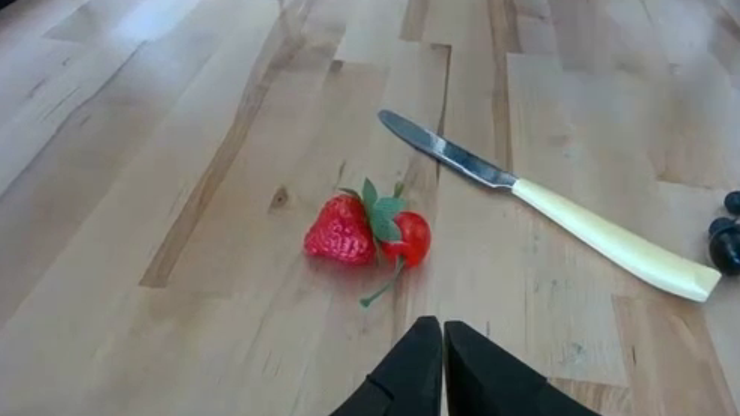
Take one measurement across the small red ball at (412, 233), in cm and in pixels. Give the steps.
Physical size ≈ 2.2 cm
Opposite edges: (402, 257), (420, 215)
Size in pixels = √((420 - 402)² + (257 - 215)²) = 46 px
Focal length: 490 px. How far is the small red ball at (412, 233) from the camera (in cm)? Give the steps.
Distance from the camera = focal length × physical size / size in pixels = 490 × 2.2 / 46 = 23.4 cm
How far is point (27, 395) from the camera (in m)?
0.183
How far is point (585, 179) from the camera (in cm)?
28.9
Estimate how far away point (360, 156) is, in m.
0.290
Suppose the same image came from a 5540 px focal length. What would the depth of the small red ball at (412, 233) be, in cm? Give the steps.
Distance from the camera = focal length × physical size / size in pixels = 5540 × 2.2 / 46 = 265.0 cm
